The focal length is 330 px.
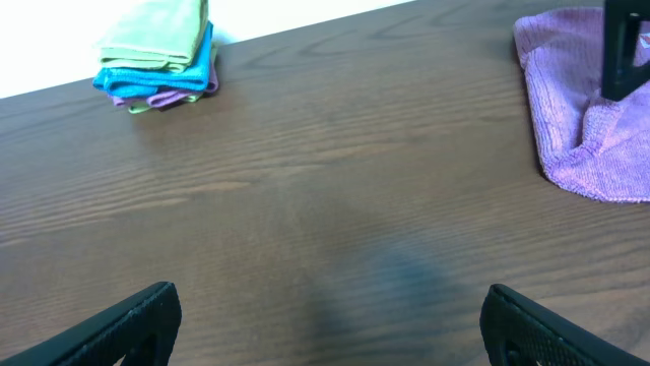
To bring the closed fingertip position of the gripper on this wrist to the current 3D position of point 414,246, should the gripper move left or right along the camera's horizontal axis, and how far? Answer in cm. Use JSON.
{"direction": "right", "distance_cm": 6.7}

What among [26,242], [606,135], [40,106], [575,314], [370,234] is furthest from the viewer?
[40,106]

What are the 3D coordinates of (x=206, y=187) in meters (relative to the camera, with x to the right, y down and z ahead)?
(-0.120, 0.004, 0.326)

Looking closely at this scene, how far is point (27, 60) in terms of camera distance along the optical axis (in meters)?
0.520

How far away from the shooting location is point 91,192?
13.66 inches

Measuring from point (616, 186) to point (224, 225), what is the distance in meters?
0.322

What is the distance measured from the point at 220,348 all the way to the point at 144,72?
0.326 m

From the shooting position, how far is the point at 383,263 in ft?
0.798

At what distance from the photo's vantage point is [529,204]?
259mm

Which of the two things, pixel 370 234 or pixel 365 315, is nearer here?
pixel 365 315

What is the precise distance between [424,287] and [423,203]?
0.074 meters

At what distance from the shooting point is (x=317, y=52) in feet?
1.606

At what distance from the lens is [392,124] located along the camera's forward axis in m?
0.351

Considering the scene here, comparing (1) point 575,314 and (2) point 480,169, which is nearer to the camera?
(1) point 575,314

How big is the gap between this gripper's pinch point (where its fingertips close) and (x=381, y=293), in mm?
145

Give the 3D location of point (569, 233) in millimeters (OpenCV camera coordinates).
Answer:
(176, 36, 238)

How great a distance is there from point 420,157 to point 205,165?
0.221m

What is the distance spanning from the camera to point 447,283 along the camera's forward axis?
0.227 m

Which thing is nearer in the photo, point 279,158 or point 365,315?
point 365,315

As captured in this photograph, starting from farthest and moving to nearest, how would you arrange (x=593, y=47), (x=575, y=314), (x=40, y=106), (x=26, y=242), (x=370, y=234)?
1. (x=40, y=106)
2. (x=593, y=47)
3. (x=26, y=242)
4. (x=370, y=234)
5. (x=575, y=314)

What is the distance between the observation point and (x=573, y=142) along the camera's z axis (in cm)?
29.3

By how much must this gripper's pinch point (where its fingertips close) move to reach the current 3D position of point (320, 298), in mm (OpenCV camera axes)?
(-4, 47, 137)

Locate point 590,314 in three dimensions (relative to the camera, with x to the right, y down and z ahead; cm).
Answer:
(16.1, 8.0, 20.0)

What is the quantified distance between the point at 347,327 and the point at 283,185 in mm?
145

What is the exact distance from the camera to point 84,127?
44.2 centimetres

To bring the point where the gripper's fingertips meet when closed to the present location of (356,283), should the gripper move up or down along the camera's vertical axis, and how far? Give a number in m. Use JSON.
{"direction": "down", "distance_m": 0.038}

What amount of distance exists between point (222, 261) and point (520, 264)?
0.727 ft
